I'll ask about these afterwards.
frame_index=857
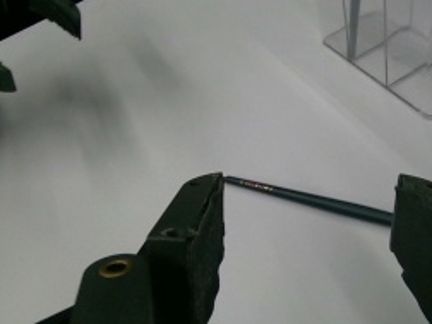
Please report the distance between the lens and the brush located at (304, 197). The brush located at (304, 197) lies at roughly 20.9 centimetres from the camera.
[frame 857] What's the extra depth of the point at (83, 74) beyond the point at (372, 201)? Taking the point at (372, 201) as the reference, the point at (83, 74) is farther away by 21.5 centimetres.
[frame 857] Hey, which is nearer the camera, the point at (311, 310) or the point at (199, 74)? Weighing the point at (311, 310) against the point at (199, 74) for camera distance, the nearer is the point at (311, 310).
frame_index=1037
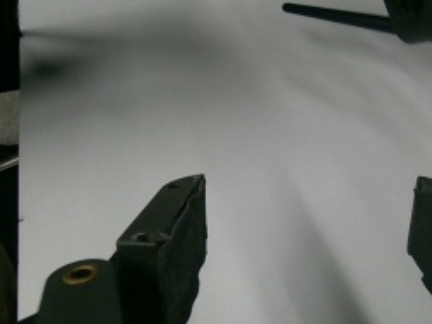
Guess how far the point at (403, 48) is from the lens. The camera is separated from the point at (403, 48) by 20.1 centimetres.
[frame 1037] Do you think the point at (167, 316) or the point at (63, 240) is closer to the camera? Of the point at (167, 316) and the point at (63, 240), the camera is closer to the point at (167, 316).
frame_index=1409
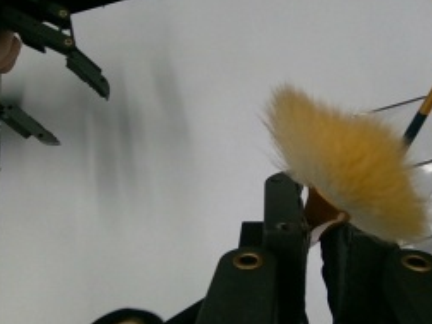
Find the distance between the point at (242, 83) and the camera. The range from the camera to the point at (242, 83) is 40.2 centimetres.
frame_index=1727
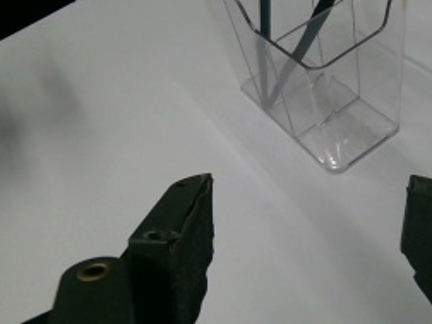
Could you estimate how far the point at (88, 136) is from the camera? Measured from the camera, the point at (88, 136) is 35.3 centimetres away.
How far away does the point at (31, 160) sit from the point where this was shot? Measured from the camera, the point at (31, 160) is 36.0 centimetres away.
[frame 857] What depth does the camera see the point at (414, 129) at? The z-distance from the camera to the point at (414, 129) is 21.5 centimetres.
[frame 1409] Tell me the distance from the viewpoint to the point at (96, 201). The point at (96, 201) lies at roughly 37.2 centimetres from the camera.
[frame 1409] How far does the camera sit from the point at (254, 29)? Looking through the camera, the point at (254, 29) is about 43.4 centimetres away.
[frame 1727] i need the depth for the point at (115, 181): Relative to the camera, the point at (115, 181) sits at a depth of 30.4 centimetres.
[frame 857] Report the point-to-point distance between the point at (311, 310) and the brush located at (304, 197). The real-world distance between the point at (311, 310) and the brush located at (304, 197) is approximately 6.3 centimetres.
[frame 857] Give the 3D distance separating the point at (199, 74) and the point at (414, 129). As the crow flies, the point at (199, 74) to the point at (414, 129) is 19.1 centimetres.
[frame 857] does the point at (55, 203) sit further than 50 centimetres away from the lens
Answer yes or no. No.
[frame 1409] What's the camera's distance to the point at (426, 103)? Seen from the camera, the point at (426, 103) lies at a depth of 22.5 centimetres.
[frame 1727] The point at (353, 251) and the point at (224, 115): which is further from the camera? Comparing the point at (224, 115) and the point at (353, 251), the more distant object is the point at (224, 115).
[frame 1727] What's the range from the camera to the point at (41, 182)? The depth at the point at (41, 182) is 33.6 centimetres.
